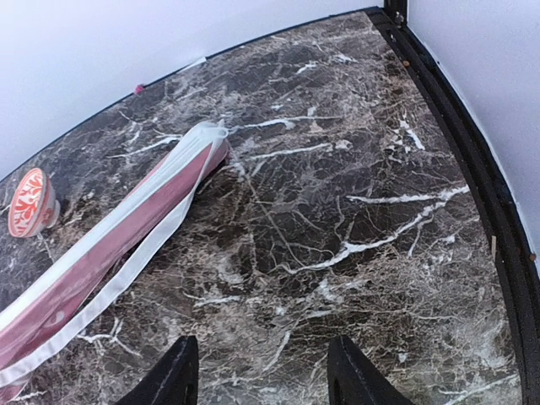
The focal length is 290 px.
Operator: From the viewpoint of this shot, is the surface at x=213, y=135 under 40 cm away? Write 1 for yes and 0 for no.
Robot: 1
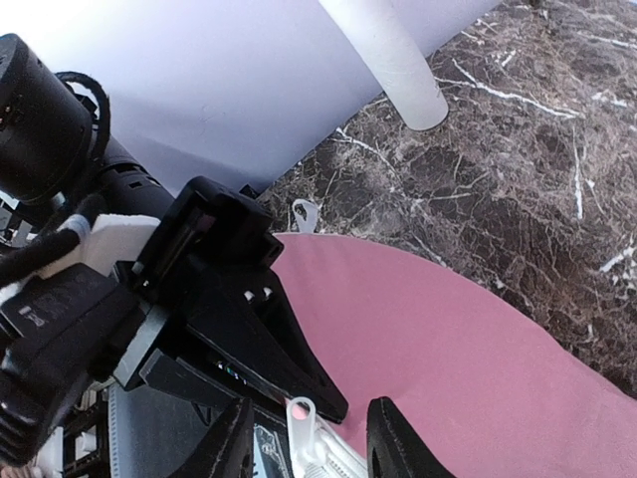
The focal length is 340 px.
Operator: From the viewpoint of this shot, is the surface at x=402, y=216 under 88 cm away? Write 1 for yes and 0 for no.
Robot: 1
